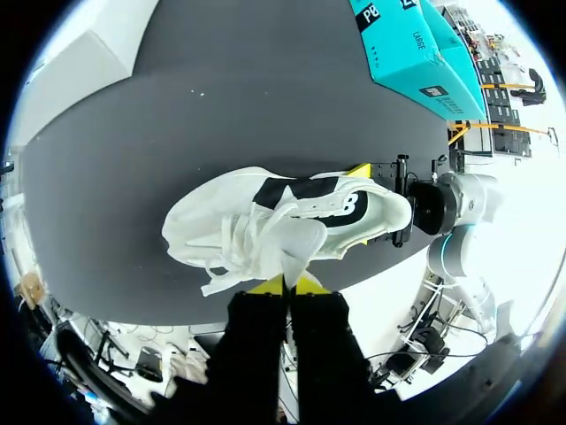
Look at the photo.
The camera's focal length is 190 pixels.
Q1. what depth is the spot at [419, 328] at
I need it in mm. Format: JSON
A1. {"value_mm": 2030}

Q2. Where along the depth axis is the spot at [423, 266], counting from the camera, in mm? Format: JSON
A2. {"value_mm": 1987}

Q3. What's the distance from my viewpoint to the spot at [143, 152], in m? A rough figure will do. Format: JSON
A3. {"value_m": 0.18}

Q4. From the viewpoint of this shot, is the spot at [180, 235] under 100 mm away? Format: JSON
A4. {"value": false}

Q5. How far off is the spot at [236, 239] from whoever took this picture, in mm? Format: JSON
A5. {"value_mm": 166}

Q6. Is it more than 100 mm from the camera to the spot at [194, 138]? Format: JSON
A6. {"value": true}

